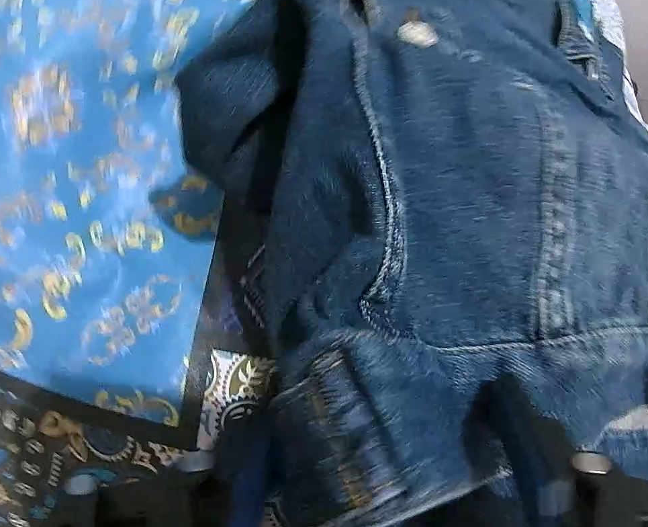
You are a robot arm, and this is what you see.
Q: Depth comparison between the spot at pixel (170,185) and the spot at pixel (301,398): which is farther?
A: spot at pixel (170,185)
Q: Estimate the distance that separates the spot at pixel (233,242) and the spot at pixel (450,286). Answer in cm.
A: 9.0
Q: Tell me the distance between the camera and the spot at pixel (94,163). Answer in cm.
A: 14.1
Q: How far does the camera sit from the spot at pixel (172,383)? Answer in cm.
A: 13.6
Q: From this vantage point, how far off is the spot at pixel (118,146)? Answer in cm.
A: 14.9
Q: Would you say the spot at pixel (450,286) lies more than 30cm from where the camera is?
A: no
